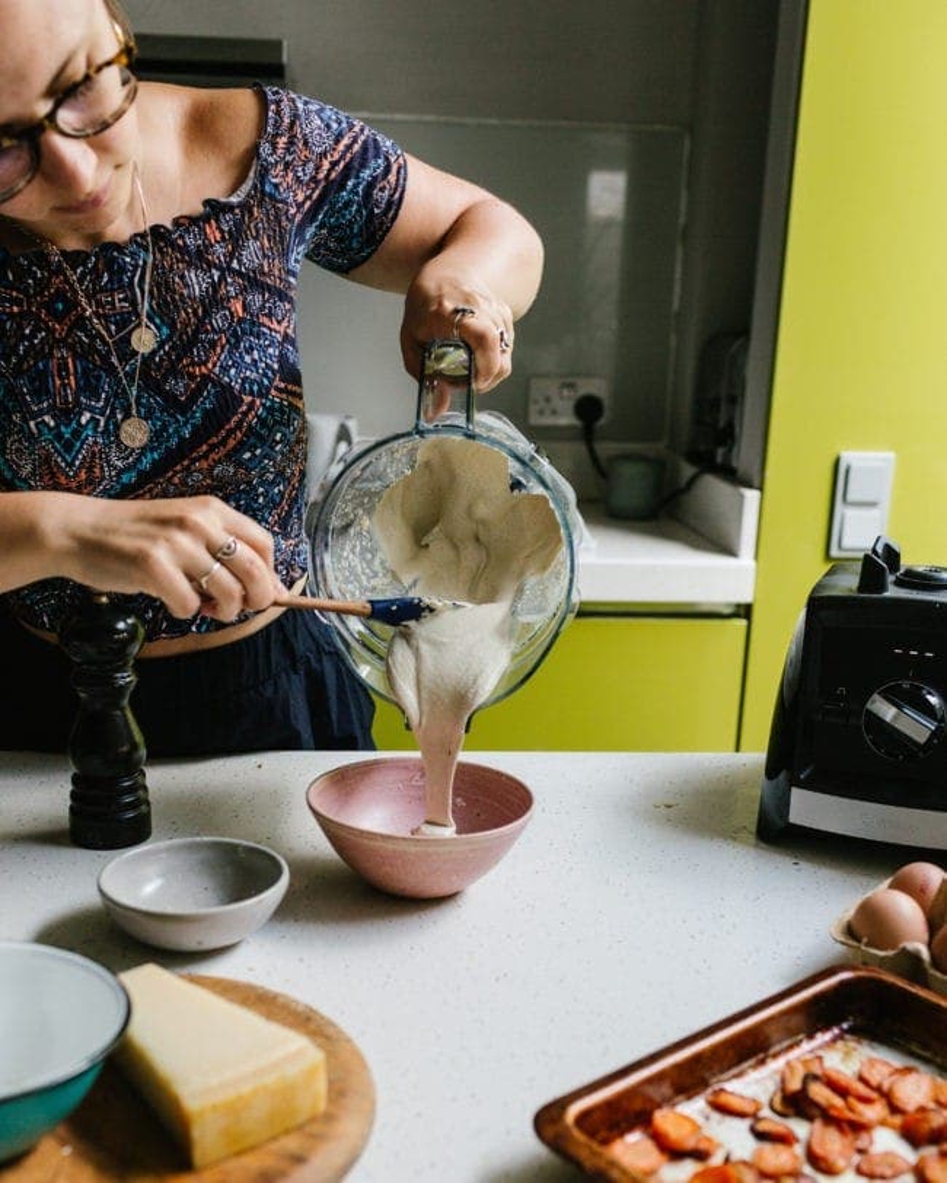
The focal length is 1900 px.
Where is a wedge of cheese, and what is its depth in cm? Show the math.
Position in the image: (216, 1067)
Endpoints: (120, 976), (305, 1121)
Span in pixels = √((305 - 120)² + (1121 - 976)²) = 235 px
Actual span ≈ 11.7 cm
Depth = focal length · actual span / span in pixels = 1900 · 11.7 / 235 = 94.6 cm
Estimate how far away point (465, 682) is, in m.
1.206
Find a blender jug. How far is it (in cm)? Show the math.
Position in the image: (364, 549)
Endpoints: (394, 698), (443, 340)
Span in pixels = √((443 - 394)² + (698 - 340)²) = 361 px
Actual span ≈ 23.6 cm
Depth = focal length · actual span / span in pixels = 1900 · 23.6 / 361 = 124.2 cm
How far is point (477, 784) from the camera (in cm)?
126.6
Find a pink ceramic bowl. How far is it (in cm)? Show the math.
Position in the image: (397, 809)
Endpoints: (312, 812), (522, 829)
Span in pixels = √((522 - 312)² + (829 - 812)²) = 211 px
Actual span ≈ 13.7 cm
Depth = focal length · actual span / span in pixels = 1900 · 13.7 / 211 = 123.4 cm
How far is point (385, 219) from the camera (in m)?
1.441
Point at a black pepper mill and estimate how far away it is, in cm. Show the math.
Position in the image: (107, 729)
Endpoints: (98, 592), (109, 848)
Span in pixels = √((109 - 98)² + (848 - 592)²) = 256 px
Actual span ≈ 16.7 cm
Depth = focal length · actual span / span in pixels = 1900 · 16.7 / 256 = 123.9 cm
